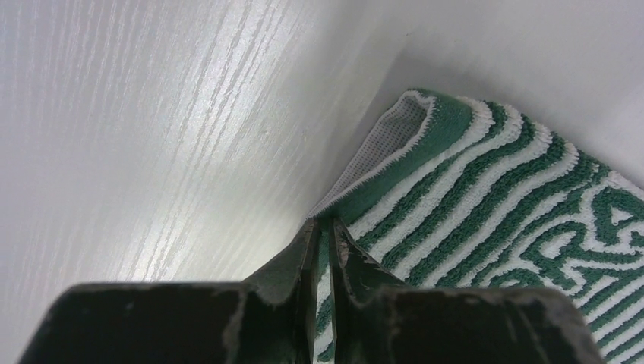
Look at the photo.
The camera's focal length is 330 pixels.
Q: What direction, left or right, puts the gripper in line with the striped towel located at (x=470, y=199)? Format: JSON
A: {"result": "right"}
